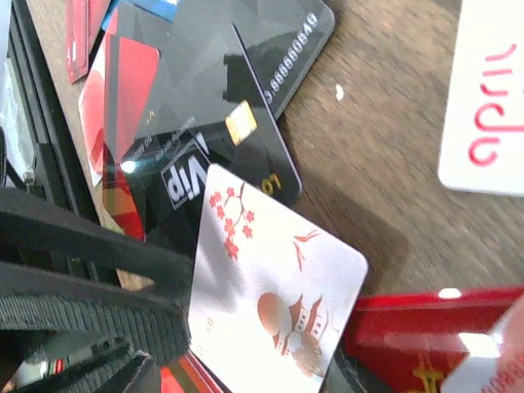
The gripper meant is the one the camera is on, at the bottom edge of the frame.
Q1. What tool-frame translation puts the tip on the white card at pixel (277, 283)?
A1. right by 0.8cm, up by 1.6cm, forward by 1.8cm

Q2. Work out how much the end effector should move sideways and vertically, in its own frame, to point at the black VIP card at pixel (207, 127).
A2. left by 1.2cm, up by 4.8cm

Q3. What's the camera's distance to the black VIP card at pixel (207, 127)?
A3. 12.8cm

